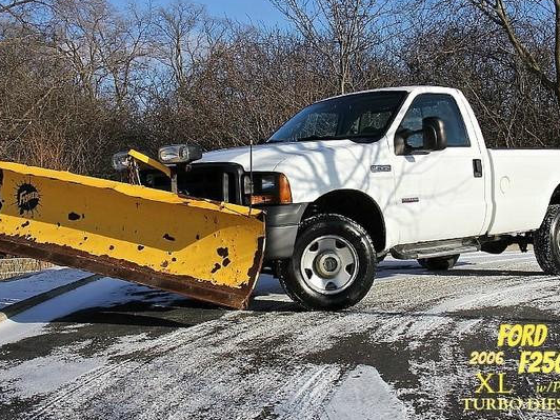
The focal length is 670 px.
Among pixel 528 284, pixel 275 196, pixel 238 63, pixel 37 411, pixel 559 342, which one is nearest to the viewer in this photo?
pixel 37 411

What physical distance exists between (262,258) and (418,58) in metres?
15.7

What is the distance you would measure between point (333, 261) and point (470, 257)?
217 inches

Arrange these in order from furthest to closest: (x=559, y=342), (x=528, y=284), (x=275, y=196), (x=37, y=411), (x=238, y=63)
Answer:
(x=238, y=63)
(x=528, y=284)
(x=275, y=196)
(x=559, y=342)
(x=37, y=411)

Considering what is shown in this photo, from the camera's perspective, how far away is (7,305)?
22.1 feet

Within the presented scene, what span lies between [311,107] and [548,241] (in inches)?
125

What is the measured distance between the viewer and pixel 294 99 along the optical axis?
18.0 m

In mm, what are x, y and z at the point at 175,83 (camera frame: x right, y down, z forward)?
(-4287, -5174, 27706)

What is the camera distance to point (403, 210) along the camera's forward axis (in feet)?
20.7

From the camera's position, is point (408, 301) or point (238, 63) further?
point (238, 63)

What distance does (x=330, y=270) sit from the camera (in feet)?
19.4

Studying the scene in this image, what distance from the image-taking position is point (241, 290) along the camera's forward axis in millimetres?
5242

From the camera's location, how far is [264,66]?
2014 cm

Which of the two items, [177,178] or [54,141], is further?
[54,141]

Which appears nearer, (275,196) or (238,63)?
(275,196)

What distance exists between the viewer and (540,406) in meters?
3.46

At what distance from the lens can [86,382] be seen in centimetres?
420

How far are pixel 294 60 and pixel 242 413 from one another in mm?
16612

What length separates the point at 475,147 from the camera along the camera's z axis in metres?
7.01

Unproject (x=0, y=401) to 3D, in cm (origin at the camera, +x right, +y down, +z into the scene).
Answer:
(-161, 110, 391)

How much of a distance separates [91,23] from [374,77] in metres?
18.5

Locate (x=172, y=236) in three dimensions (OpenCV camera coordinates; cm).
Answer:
(-87, 21, 546)

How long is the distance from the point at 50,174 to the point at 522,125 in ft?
58.8
